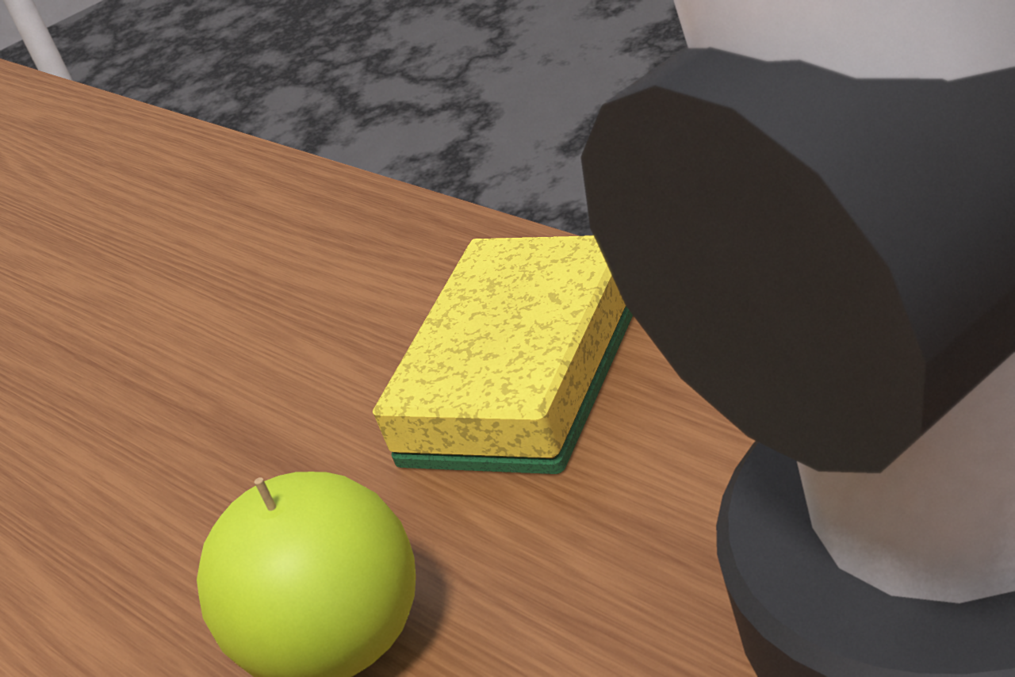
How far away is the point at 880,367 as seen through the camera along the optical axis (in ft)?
1.03

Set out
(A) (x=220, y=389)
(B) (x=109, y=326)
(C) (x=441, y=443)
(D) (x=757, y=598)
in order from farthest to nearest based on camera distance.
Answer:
(B) (x=109, y=326) > (A) (x=220, y=389) > (C) (x=441, y=443) > (D) (x=757, y=598)

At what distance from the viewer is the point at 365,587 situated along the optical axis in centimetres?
44.1

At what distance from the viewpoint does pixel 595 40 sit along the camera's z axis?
270.3 cm

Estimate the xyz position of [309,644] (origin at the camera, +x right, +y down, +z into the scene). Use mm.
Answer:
(-52, 81, 439)

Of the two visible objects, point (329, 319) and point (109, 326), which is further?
point (109, 326)

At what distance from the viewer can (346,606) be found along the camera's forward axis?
1.439 ft

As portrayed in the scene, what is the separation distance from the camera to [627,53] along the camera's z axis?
263.6 centimetres

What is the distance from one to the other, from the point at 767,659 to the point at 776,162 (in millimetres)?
152

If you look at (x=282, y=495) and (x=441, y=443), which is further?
(x=441, y=443)

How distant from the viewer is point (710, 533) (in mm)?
476

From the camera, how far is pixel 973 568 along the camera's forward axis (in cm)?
37.9

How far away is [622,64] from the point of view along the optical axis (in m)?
2.61

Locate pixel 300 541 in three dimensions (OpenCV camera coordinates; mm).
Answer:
(-55, 54, 440)

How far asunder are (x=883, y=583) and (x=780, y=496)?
0.146 ft

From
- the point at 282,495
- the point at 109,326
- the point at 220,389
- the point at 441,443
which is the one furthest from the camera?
the point at 109,326

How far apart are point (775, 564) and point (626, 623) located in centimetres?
6.2

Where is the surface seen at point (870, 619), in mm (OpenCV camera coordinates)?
(85, 66, 389)

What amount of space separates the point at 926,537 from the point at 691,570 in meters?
0.10

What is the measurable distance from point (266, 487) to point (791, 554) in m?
0.14

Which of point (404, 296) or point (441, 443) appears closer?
point (441, 443)

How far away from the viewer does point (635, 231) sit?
1.163 feet

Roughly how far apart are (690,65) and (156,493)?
0.31 meters
